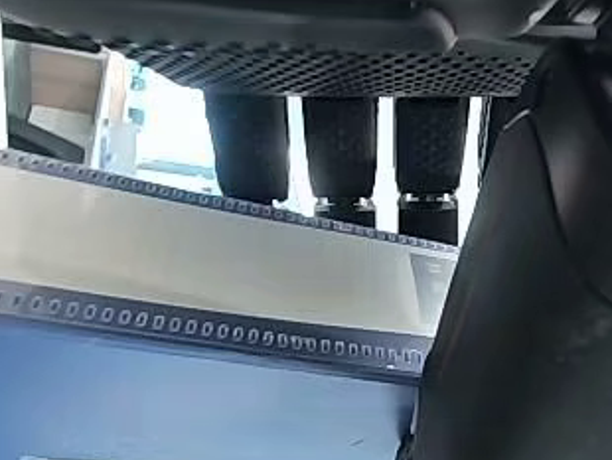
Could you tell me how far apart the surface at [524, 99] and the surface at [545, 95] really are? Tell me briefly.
Close to 0.6 cm.
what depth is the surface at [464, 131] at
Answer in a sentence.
It's 12.6 cm away.
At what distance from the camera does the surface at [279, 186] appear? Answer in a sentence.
The depth is 14.0 cm.
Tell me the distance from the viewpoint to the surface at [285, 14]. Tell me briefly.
Somewhere near 6.1 cm.
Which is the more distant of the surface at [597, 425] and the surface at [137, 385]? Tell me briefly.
The surface at [137, 385].
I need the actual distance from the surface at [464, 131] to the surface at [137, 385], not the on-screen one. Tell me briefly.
About 8.1 cm apart.
